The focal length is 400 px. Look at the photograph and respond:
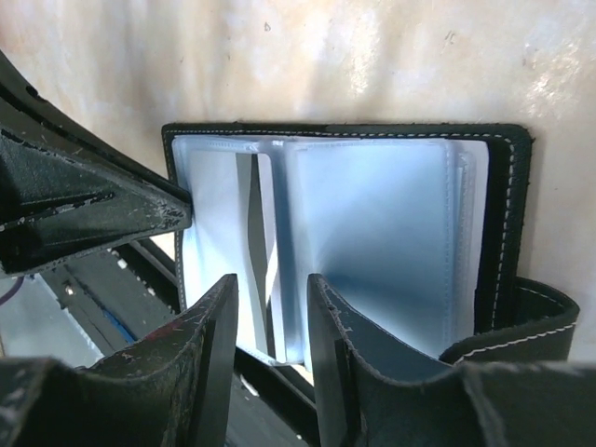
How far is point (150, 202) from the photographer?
0.174m

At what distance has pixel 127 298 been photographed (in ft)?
0.919

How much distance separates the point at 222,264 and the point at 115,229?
5.0 cm

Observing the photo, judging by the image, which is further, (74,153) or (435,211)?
(74,153)

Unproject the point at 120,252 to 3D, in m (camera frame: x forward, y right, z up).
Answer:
(0.274, -0.123, -0.020)

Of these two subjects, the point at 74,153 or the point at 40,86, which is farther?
the point at 40,86

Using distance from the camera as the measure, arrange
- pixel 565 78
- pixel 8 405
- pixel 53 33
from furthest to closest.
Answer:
1. pixel 53 33
2. pixel 565 78
3. pixel 8 405

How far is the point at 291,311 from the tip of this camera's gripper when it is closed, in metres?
0.019

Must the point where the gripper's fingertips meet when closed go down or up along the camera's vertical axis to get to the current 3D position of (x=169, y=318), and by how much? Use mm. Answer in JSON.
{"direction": "down", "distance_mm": 38}

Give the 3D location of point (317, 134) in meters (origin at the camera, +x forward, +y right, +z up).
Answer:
(0.137, 0.006, 0.030)

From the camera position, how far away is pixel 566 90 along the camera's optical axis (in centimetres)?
9.5

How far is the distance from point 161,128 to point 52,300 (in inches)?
11.25

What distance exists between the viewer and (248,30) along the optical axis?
148 millimetres

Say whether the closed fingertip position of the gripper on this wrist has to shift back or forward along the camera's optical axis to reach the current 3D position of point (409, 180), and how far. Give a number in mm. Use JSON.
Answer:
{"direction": "back", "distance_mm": 31}

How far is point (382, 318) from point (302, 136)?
2.66 inches

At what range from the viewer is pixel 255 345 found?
17.5cm

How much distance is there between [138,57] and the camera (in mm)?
196

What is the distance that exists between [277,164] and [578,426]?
0.405 feet

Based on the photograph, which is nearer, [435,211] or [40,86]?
[435,211]

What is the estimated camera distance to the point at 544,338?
9.8 centimetres

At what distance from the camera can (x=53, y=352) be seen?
44.1 cm

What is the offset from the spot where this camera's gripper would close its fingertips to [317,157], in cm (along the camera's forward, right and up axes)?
(-1.2, 1.6, 4.4)

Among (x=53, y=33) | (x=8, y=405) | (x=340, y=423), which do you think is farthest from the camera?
(x=53, y=33)

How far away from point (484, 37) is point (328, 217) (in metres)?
0.068

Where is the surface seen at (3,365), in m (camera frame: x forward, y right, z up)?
(0.032, -0.024, -0.012)

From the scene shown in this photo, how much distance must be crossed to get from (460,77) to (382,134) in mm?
26

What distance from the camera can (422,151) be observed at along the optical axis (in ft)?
0.371
